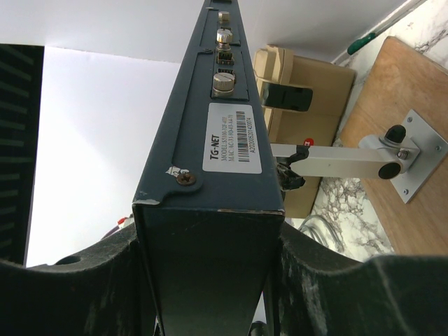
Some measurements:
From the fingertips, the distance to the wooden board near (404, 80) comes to 0.426 m.
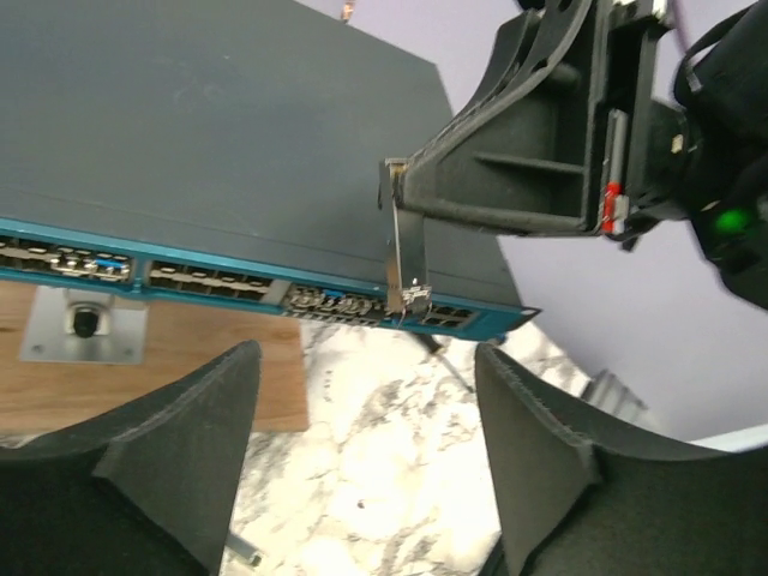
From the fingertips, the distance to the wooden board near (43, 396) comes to 0.407 m.
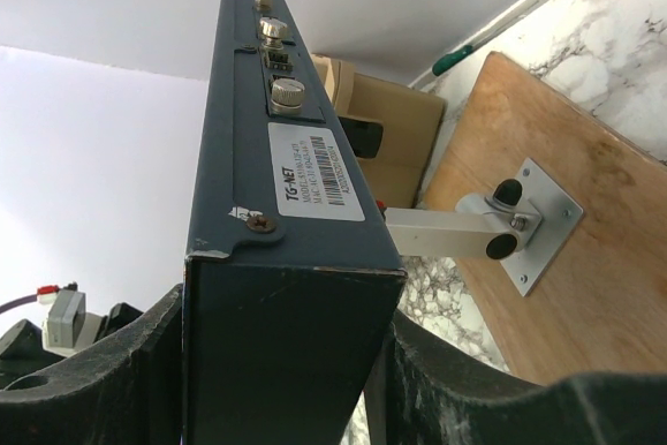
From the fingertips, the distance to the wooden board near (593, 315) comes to 0.310 m.
